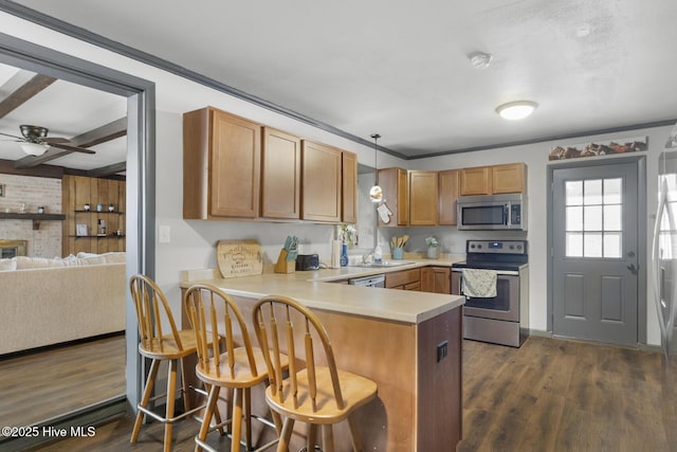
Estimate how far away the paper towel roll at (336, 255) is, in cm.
396.3
